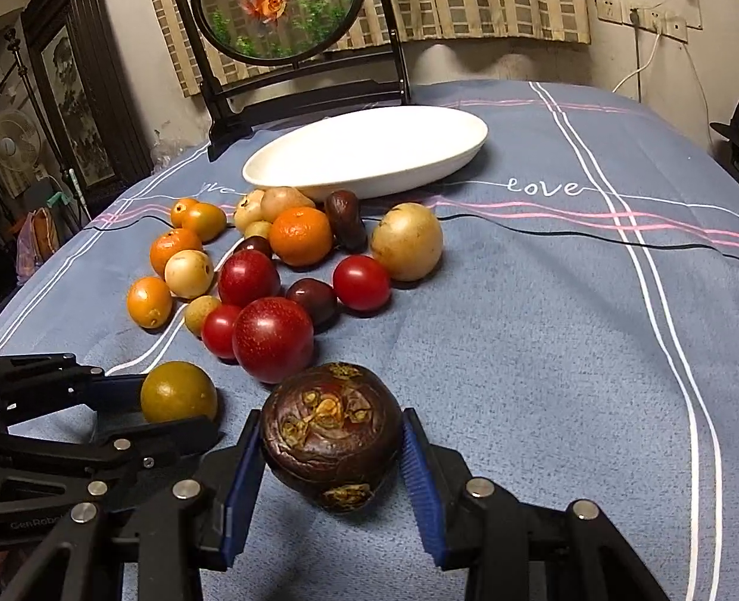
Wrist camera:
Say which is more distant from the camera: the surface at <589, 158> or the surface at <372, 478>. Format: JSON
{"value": "surface at <589, 158>"}
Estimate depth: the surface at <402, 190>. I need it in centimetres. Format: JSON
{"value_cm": 28.4}
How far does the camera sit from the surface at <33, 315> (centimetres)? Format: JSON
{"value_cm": 30.2}
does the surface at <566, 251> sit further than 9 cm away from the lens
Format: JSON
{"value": true}
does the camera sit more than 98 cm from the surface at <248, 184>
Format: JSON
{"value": false}
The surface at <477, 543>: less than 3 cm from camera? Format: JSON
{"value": false}
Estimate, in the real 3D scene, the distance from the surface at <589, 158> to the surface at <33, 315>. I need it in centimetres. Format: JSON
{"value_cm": 64.4}
